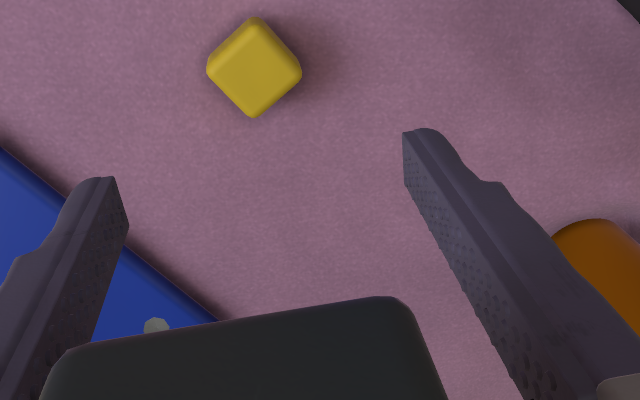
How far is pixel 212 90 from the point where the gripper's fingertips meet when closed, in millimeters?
137

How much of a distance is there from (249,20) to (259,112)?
4.2cm

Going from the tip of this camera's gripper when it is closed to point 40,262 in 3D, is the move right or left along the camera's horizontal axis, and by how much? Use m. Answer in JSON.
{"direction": "left", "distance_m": 0.043}

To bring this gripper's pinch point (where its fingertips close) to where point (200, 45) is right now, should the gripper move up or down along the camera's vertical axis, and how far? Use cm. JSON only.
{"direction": "up", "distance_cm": 6.8}

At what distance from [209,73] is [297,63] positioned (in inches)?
1.60

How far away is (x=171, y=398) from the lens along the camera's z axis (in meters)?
0.043

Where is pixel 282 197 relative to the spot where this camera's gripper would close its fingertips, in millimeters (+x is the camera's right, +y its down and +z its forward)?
(-5, 5, 155)

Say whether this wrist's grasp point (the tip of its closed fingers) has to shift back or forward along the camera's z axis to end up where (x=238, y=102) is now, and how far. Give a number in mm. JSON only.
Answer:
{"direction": "forward", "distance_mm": 100}

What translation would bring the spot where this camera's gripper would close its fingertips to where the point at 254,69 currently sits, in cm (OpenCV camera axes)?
(-1.3, -5.3, 9.3)

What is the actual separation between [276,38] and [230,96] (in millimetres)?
34

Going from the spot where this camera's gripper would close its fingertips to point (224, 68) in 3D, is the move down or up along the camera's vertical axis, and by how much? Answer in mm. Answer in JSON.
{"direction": "up", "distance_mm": 53}

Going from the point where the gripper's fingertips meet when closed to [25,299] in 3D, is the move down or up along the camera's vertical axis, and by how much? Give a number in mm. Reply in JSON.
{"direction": "down", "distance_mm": 25}

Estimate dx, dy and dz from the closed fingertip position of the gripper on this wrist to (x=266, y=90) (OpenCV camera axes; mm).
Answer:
(-8, -44, 99)

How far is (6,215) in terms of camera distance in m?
0.293

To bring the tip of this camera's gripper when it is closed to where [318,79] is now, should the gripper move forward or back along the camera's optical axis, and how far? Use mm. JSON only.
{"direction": "forward", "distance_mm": 126}

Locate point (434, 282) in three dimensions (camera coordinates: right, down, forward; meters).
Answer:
(0.071, 0.051, 0.363)

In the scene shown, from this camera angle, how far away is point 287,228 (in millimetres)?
332

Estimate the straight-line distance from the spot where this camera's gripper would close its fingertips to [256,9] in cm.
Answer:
13.6

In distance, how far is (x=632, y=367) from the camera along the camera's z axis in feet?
0.265

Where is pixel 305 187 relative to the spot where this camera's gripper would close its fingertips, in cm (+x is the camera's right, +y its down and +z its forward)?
(0.8, -0.1, 15.4)
